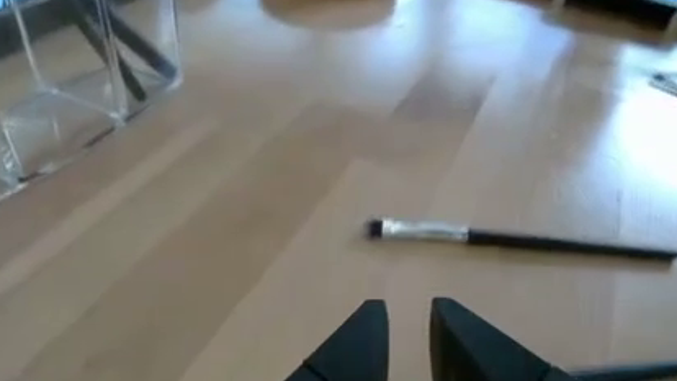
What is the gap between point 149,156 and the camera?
0.278m

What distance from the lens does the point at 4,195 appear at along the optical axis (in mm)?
245

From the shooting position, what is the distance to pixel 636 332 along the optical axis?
0.213 m

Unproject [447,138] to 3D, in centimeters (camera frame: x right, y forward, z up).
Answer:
(6.5, 31.7, 3.1)

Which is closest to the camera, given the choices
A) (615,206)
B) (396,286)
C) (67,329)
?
(67,329)

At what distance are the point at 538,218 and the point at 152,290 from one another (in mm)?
186

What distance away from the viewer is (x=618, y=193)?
0.289 metres

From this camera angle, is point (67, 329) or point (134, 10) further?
point (134, 10)

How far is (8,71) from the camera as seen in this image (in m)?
0.243

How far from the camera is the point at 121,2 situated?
0.281 meters

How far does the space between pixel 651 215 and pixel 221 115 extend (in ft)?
0.799

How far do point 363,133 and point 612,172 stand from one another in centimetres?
14.6

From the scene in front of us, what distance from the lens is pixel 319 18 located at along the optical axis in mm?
439

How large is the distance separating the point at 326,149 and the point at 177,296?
12.4 cm

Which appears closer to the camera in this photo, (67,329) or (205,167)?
(67,329)

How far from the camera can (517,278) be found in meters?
0.231

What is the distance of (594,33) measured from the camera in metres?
0.471

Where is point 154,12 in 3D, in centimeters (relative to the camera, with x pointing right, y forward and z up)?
(-10.2, 30.2, 9.8)

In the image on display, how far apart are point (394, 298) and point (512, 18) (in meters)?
0.351

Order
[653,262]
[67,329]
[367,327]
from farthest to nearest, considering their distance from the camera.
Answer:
1. [653,262]
2. [67,329]
3. [367,327]

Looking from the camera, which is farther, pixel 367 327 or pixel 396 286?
pixel 396 286

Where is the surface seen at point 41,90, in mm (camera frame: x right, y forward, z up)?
(-143, 261, 48)

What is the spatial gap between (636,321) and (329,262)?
13.3cm
